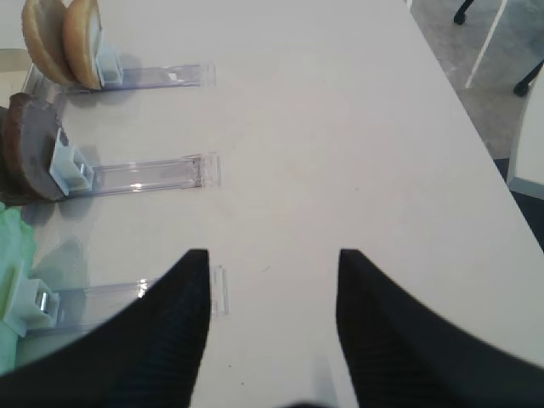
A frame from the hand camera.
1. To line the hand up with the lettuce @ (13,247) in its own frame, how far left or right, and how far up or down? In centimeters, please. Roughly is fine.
18 to the left; 8 down
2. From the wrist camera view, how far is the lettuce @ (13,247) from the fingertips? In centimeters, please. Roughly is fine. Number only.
25
